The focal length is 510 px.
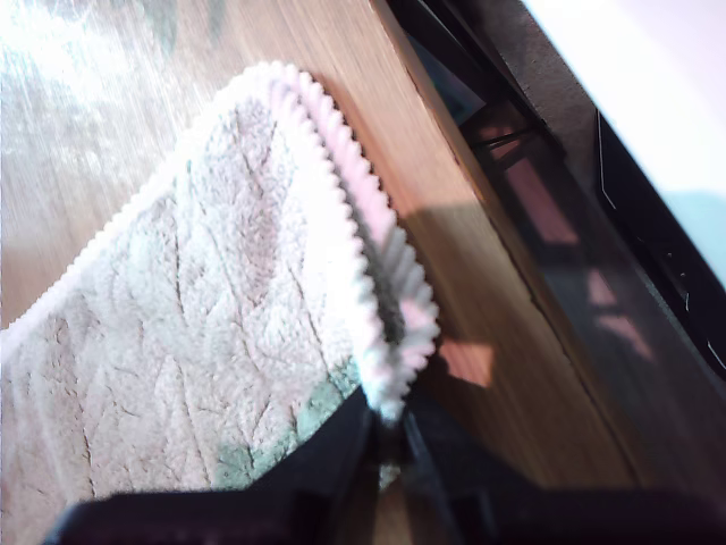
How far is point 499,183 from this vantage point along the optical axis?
87.7 cm

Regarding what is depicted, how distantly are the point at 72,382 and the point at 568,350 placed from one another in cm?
20.0

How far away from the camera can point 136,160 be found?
213 millimetres

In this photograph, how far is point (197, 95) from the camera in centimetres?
19.4

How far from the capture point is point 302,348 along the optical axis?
153mm

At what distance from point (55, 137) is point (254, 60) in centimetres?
13.4

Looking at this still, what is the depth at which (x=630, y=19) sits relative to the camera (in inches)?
4.51

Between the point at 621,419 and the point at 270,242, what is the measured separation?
10.8 centimetres

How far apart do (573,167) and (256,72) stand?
0.73m

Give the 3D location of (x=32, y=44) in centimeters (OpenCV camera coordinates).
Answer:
(-17.6, -12.2, 26.7)

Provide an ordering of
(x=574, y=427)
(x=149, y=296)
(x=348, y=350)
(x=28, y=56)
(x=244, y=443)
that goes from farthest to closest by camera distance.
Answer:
(x=28, y=56) > (x=149, y=296) > (x=244, y=443) > (x=348, y=350) > (x=574, y=427)

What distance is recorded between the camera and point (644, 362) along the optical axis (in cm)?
74.8

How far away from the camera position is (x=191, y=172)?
0.18 metres

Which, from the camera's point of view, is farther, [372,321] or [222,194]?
[222,194]

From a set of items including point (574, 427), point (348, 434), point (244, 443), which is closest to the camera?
point (348, 434)

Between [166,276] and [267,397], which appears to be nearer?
[267,397]

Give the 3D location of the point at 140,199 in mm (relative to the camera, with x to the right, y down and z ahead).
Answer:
(-90, -31, 202)

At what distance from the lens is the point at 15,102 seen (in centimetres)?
27.5

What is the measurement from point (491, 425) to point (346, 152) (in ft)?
0.28

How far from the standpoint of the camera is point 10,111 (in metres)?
0.28

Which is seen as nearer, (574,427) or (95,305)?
(574,427)

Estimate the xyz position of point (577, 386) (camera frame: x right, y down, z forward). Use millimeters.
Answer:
(48, 25, 120)

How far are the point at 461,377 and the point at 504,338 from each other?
0.02m
